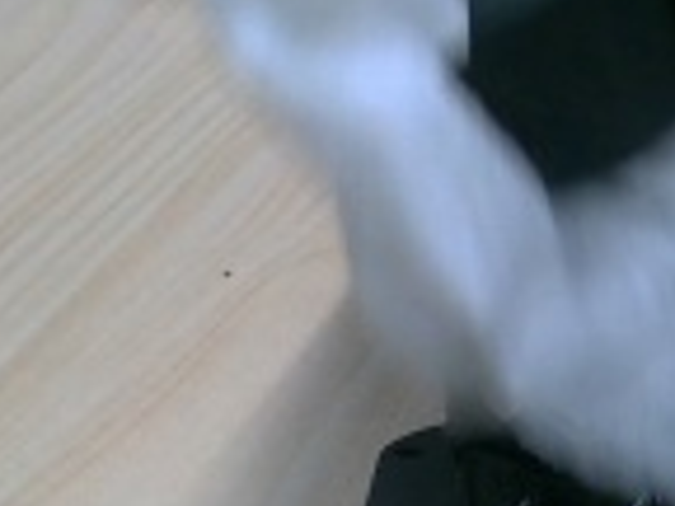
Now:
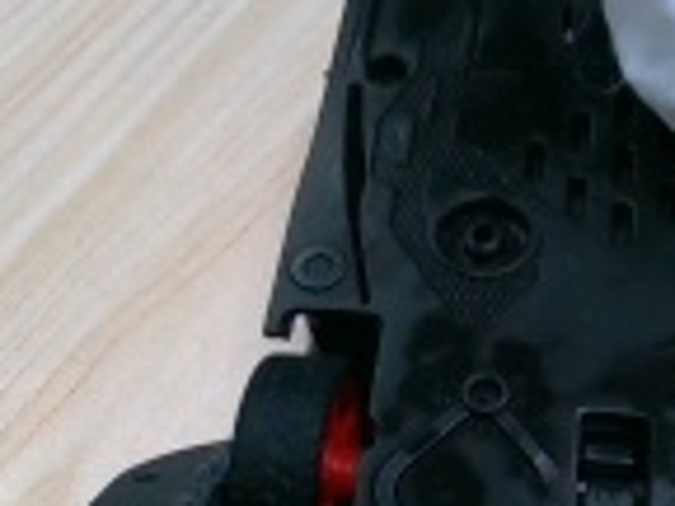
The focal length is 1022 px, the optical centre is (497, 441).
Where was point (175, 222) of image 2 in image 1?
[86, 403]
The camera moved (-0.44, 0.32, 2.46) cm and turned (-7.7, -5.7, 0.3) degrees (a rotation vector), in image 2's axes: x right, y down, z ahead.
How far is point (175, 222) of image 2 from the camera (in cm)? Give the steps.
Same point in image 1: (86, 403)
Lens distortion: small
Without the rotation = (86, 403) rotated by (7.7, 5.7, -0.3) degrees = (195, 269)
Disparity in y = 269 − 222 = 47 px
Pixels from centre = 269 − 441 = -172 px
Depth = (focal length × move down − pixels from centre × move ahead) ÷ disparity = (1022 × 0.32 − (-172) × 2.46) ÷ 47 = (327.04 − (-423.12)) ÷ 47 = 750.16 ÷ 47 = 16.0 cm
